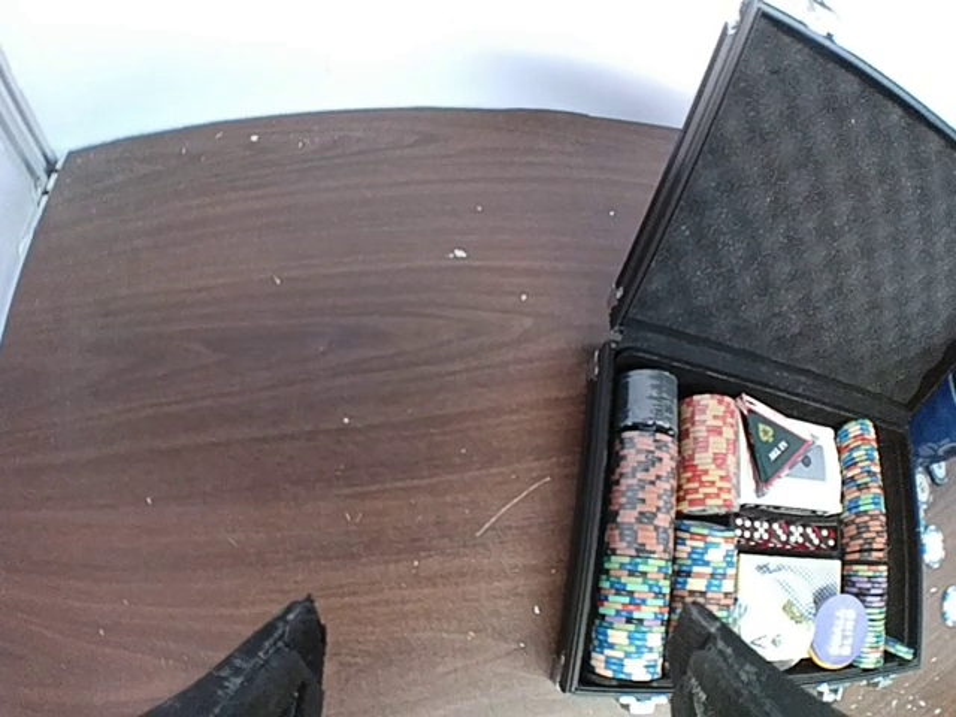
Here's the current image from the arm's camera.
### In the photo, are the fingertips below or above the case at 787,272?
Below.

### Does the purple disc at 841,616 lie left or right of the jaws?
Right.

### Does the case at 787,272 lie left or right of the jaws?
Right.

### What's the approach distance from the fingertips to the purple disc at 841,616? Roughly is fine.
Roughly 9 centimeters.

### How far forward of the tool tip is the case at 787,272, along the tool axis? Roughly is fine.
Roughly 21 centimeters.

